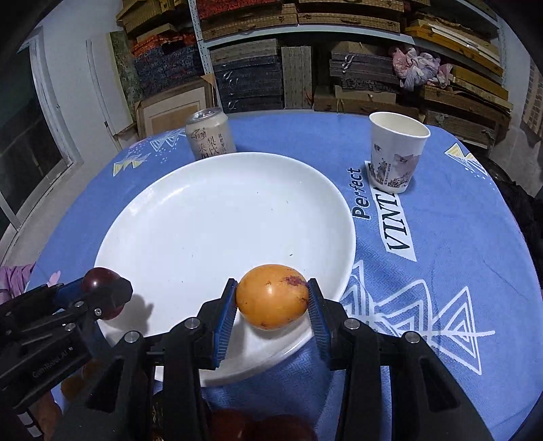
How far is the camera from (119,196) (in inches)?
12.09

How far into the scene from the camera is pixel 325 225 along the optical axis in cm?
17.8

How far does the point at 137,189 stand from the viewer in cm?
30.8

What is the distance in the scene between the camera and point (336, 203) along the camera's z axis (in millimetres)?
177

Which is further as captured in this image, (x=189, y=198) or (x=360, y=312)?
(x=189, y=198)

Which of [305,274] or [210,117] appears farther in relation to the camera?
[210,117]

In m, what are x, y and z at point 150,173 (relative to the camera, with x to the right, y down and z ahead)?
(-0.229, -0.109, 0.335)

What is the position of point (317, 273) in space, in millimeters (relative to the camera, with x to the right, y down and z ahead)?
(34, 32, 153)

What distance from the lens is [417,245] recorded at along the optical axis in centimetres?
16.9

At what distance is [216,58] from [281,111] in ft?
1.743

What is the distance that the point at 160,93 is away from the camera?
997 millimetres

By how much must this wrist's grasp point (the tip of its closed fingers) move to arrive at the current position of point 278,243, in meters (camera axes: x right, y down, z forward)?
(0.004, -0.026, 0.058)

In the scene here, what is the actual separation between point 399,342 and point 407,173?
0.199m

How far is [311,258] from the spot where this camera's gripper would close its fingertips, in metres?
0.051

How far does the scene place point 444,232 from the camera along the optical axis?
171 mm

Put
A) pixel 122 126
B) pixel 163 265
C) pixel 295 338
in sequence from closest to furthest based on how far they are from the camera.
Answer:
pixel 295 338
pixel 163 265
pixel 122 126

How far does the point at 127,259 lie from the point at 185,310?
0.325 ft

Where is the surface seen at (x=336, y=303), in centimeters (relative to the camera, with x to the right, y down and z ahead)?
(3.0, 3.4, 9.2)

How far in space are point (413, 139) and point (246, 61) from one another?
1162mm

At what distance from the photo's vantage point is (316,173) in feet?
0.667

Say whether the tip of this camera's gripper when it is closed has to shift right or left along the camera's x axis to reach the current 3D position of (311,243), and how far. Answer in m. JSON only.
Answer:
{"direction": "right", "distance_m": 0.032}

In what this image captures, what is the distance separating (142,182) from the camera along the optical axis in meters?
0.320

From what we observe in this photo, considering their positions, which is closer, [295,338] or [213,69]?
[295,338]

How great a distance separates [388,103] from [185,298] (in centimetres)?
125.3

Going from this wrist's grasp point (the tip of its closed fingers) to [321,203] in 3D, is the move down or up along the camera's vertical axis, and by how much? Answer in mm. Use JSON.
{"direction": "up", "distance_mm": 63}

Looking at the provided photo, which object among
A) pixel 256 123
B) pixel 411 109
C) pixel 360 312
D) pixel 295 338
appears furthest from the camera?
pixel 411 109

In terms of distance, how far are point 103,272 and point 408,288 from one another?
0.238 m
